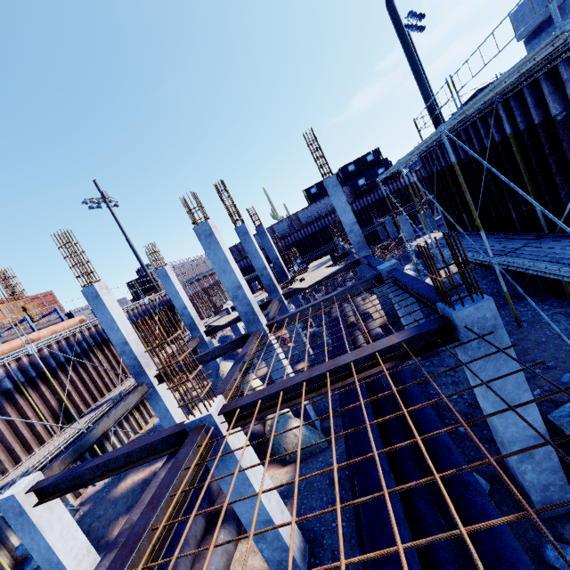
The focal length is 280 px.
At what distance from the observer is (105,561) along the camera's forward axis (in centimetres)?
591

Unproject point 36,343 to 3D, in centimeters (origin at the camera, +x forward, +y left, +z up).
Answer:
(1191, 1037, -244)

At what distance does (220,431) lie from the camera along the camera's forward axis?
5215 millimetres

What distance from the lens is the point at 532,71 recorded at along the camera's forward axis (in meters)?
6.17

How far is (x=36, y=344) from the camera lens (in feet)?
42.1

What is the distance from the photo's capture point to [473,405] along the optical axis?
7207 millimetres

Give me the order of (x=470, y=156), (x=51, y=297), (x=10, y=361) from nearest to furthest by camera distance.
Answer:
1. (x=470, y=156)
2. (x=10, y=361)
3. (x=51, y=297)

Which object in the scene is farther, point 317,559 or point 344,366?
point 317,559

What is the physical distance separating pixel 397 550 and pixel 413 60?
1559 cm

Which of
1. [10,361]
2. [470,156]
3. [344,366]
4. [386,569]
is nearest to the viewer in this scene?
[386,569]

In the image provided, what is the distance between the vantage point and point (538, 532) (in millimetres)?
4750

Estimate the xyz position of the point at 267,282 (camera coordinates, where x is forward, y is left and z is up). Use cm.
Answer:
(1488, 91, 12)

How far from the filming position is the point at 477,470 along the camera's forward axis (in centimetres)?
581

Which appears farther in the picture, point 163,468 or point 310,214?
point 310,214

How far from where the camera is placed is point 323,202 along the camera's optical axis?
39.8 m

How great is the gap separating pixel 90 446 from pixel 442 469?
9013 mm

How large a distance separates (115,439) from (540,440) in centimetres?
1754

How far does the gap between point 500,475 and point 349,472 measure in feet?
15.6

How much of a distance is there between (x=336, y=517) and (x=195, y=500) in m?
3.43

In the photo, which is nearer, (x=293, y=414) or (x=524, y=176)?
(x=524, y=176)

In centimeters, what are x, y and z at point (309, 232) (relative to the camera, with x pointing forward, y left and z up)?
(3841, -330, 702)

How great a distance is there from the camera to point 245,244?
14.6 metres

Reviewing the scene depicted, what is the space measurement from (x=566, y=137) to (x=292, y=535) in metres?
9.06
